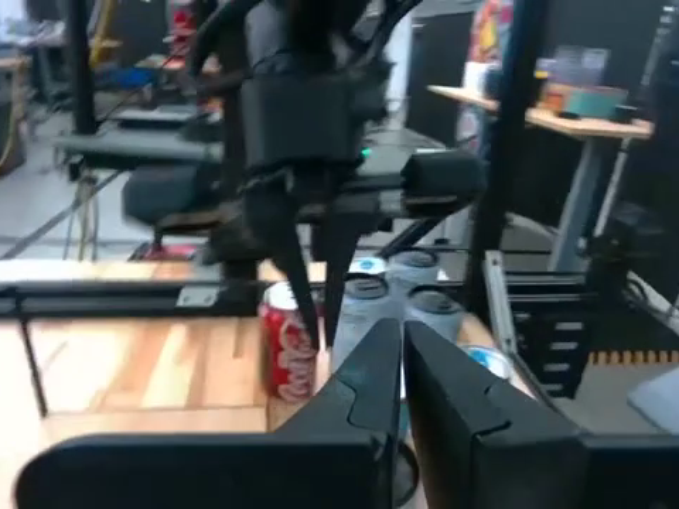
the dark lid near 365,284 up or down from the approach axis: Down.
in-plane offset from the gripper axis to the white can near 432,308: Right 56 mm and down 132 mm.
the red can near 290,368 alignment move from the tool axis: Left 84 mm and down 220 mm.
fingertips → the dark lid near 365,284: 346 mm.
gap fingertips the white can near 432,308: 318 mm.
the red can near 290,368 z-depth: 487 mm.
